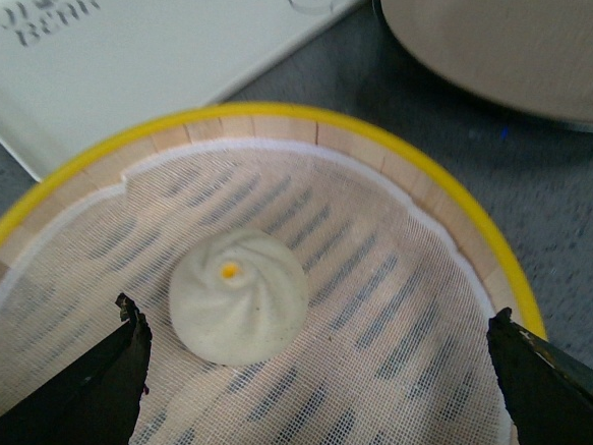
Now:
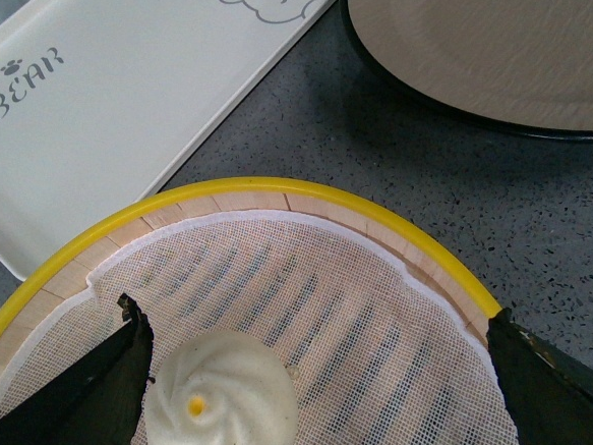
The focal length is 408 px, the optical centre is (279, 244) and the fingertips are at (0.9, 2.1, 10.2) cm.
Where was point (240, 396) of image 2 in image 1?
[268, 270]
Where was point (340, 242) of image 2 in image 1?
[355, 178]
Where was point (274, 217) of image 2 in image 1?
[299, 149]
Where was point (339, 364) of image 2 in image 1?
[343, 276]
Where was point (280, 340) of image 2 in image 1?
[293, 252]
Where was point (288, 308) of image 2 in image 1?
[302, 228]
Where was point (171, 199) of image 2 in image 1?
[216, 112]
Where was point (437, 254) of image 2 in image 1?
[446, 180]
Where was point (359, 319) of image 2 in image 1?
[364, 243]
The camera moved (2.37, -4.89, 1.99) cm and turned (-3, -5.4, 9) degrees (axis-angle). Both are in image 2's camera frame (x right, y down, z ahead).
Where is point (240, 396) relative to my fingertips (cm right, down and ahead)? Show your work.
Same point in image 1: (268, 270)
Lens distortion: small
Corrected for the turn = (268, 270) rotated by (3, 5.4, -9) degrees = (309, 247)
Parallax in y = 247 - 396 = -149 px
Pixels from centre = 247 - 244 = 3 px
Depth = (focal length · move down - pixels from centre · move ahead) / parallax = (408 · (-4.89) - 3 · 1.99) / (-149) = (-1995.12 - 5.97) / (-149) = -2001.09 / (-149) = 13.4 cm
Right of the camera = (x - centre x) · depth / focal length = (240 - 279) · 13.4 / 408 = -1.3 cm
Down from the camera = (y - centre y) · depth / focal length = (396 - 244) · 13.4 / 408 = 5.0 cm
From the fingertips = (right, down, depth) - fingertips = (-1.3, 5.0, 13.4) - (0.9, 2.1, 10.2) = (-2.2, 2.9, 3.2) cm
Would the fingertips close on that exact spot? no
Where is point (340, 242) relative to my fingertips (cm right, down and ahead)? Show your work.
Same point in image 1: (355, 178)
Lens distortion: small
Corrected for the turn = (355, 178) rotated by (3, 5.4, -9) degrees = (383, 140)
Parallax in y = 140 - 242 = -102 px
Pixels from centre = 140 - 244 = -104 px
Depth = (focal length · move down - pixels from centre · move ahead) / parallax = (408 · (-4.89) - (-104) · 1.99) / (-102) = (-1995.12 - (-206.96)) / (-102) = -1788.16 / (-102) = 17.5 cm
Right of the camera = (x - centre x) · depth / focal length = (340 - 279) · 17.5 / 408 = 2.6 cm
Down from the camera = (y - centre y) · depth / focal length = (242 - 244) · 17.5 / 408 = -0.1 cm
From the fingertips = (right, down, depth) - fingertips = (2.6, -0.1, 17.5) - (0.9, 2.1, 10.2) = (1.7, -2.2, 7.3) cm
Would the fingertips close on that exact spot? no
